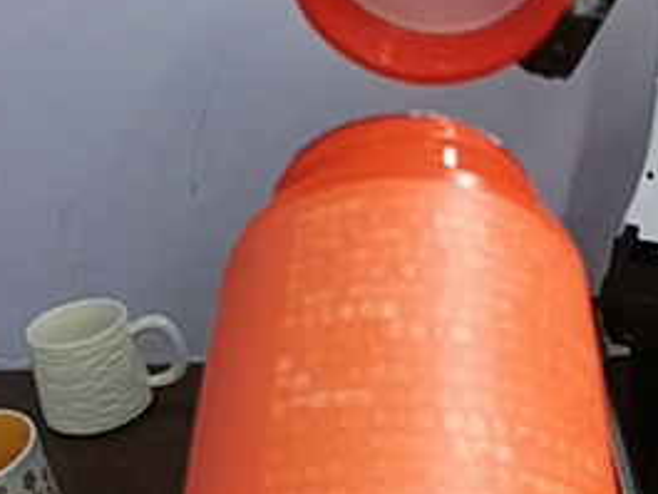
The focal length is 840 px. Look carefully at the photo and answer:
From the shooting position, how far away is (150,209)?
800 mm

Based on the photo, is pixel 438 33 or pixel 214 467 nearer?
pixel 214 467

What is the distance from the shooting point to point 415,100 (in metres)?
0.726

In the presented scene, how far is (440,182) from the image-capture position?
0.098 m

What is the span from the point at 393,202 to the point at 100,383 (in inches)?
24.28

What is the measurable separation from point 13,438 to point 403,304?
45.8 centimetres

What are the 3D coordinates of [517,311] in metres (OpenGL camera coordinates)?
(0.020, -0.007, -0.088)

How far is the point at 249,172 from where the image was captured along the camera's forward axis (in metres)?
0.772

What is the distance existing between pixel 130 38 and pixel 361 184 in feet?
2.280

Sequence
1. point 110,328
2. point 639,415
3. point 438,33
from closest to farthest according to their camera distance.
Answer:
point 438,33, point 639,415, point 110,328

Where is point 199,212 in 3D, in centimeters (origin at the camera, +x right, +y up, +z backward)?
(-12.3, 3.3, -79.4)

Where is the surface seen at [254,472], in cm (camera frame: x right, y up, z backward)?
(-0.7, -2.1, -7.7)

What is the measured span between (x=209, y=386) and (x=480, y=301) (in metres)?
0.032

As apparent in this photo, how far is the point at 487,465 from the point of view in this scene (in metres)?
0.074

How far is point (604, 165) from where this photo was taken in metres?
0.724

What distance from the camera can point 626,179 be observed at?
2.375 ft

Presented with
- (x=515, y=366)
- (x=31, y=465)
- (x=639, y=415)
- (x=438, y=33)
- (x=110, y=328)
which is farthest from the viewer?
(x=110, y=328)

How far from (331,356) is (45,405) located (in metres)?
0.661

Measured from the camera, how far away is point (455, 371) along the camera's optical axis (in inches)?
3.15

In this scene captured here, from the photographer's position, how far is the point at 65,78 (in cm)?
76.5

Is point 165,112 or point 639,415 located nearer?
point 639,415

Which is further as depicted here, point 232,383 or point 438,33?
point 438,33
